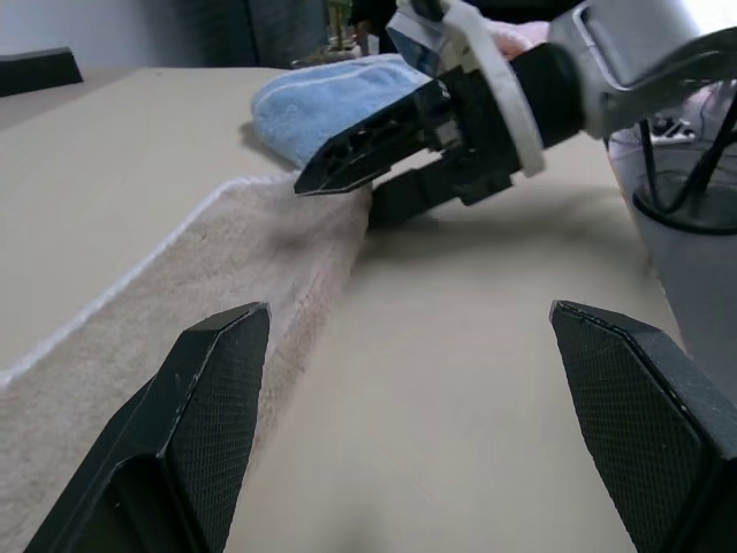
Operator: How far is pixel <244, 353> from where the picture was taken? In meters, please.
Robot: approx. 0.09 meters
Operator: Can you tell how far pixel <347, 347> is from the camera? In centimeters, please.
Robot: approx. 20 centimeters
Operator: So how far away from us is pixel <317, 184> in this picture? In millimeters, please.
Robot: approx. 235 millimeters
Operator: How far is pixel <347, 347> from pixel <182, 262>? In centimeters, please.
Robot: approx. 11 centimeters
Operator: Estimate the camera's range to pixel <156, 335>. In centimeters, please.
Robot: approx. 20 centimeters
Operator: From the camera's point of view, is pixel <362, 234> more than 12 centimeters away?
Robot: yes
